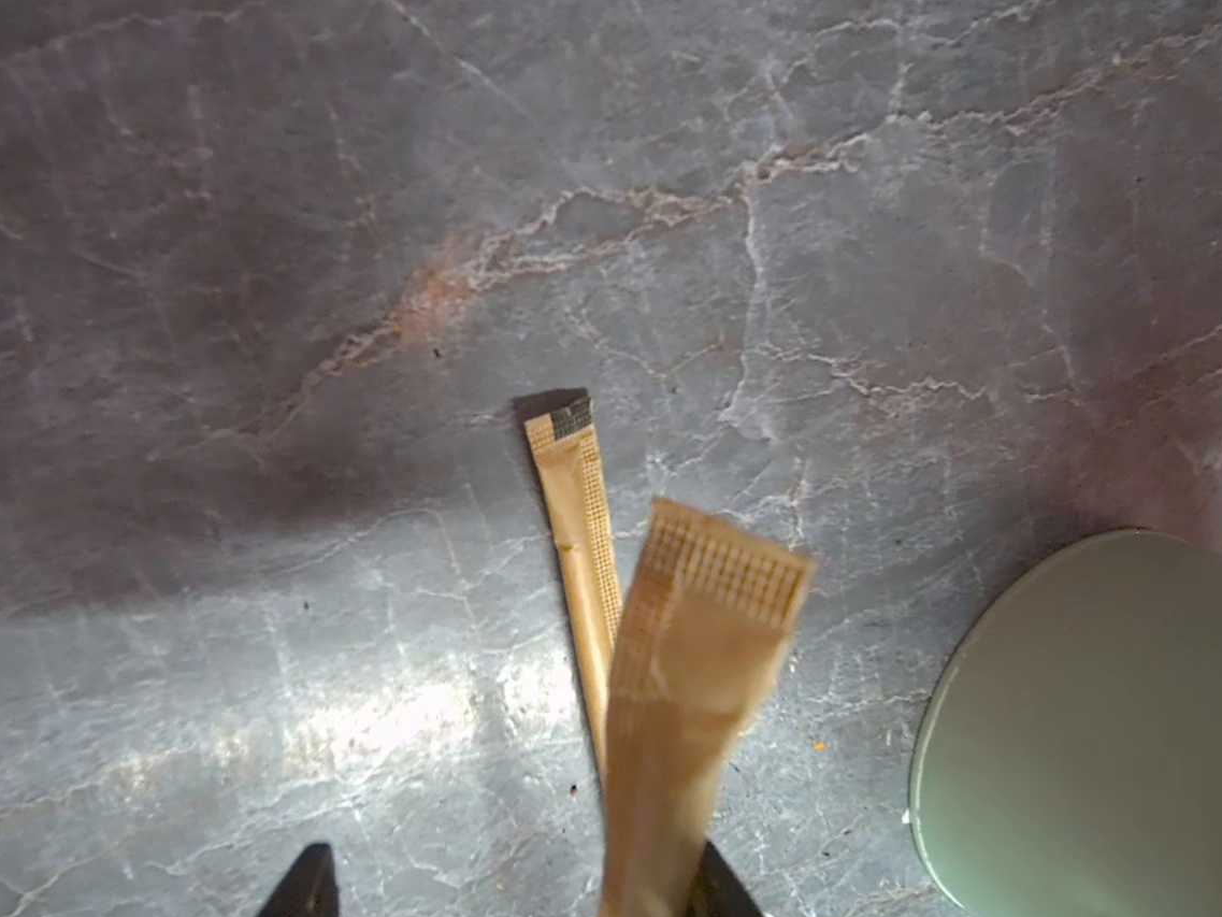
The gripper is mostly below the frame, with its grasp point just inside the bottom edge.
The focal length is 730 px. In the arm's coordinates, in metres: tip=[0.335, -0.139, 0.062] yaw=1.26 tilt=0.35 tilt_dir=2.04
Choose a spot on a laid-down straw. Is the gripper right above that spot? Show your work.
Laid-down straw: at (560, 433)
Where the gripper would land: (442, 684)
Gap right in the image ≈ 0.023 m
Gap up in the image ≈ 0.046 m
Image right, in the arm's axes = (cos(yaw), sin(yaw)) = (cos(1.26), sin(1.26)) = (0.306, 0.952)
Image up, in the arm's axes = (-sin(yaw), cos(yaw)) = (-0.952, 0.306)
Move = gap right * image right + gap up * image up = 0.023 * (0.306, 0.952) + 0.046 * (-0.952, 0.306) = (-0.037, 0.036) m
Target = tip + move = (0.335, -0.139) + (-0.037, 0.036) = (0.298, -0.103) m
Distance to move = sqrt((-0.037)^2 + 0.036^2) = 0.052 m
Lined up (within 0.02 m)? 0.052 >= 0.02, so no
